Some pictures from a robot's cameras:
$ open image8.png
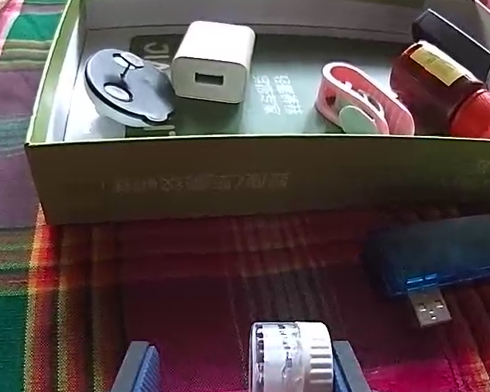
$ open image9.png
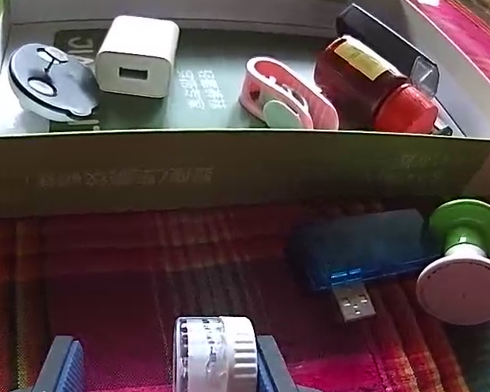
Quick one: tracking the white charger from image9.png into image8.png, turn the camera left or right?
right
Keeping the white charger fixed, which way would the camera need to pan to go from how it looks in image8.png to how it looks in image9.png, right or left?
right
